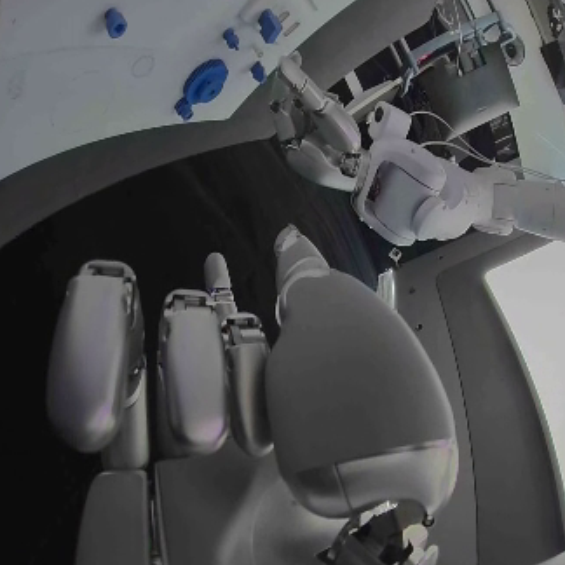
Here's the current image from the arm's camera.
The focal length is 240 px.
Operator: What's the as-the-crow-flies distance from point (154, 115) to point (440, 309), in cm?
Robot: about 224.1cm
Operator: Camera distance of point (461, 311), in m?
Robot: about 1.648m
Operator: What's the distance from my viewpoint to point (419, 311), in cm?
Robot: about 197.2cm
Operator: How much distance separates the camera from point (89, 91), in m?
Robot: about 0.136m
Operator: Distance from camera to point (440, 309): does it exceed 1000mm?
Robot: yes
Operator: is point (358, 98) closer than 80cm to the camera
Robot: no
